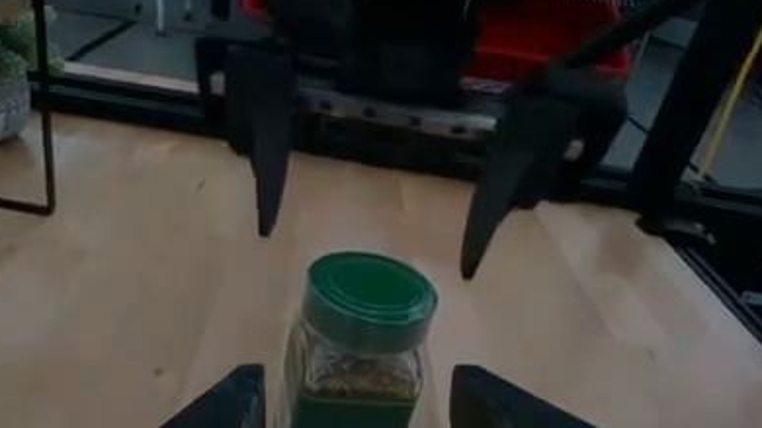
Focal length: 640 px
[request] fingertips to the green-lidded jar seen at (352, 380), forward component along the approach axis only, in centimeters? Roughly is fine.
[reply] 8
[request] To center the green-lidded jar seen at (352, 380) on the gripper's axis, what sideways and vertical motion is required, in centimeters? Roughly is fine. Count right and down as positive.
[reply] [1, 4]
